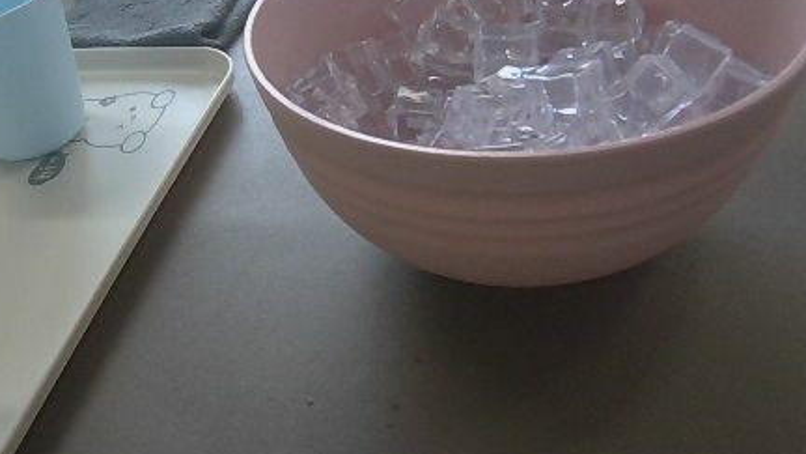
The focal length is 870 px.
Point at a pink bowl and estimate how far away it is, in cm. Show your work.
Location: (500, 219)
Edges: (258, 91), (793, 91)
Apparent size = 793 - 258 = 535 px
True size: about 15.0 cm
Distance from the camera = focal length * true size / apparent size = 870 * 15.0 / 535 = 24.4 cm
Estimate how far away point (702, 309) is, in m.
0.292
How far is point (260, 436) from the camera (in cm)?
27.9
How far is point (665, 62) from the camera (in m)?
0.300
